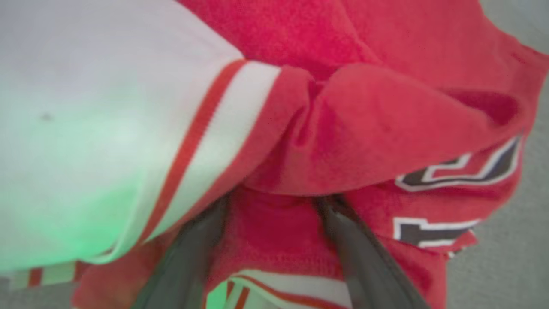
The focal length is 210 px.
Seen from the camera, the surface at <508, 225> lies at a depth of 6.1 inches.
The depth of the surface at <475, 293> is 5.6 inches.
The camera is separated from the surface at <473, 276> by 5.6 inches.
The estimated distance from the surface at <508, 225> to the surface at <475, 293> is 2.4 inches.
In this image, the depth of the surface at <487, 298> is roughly 5.7 inches.
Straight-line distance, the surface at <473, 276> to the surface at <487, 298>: 1.0 inches.
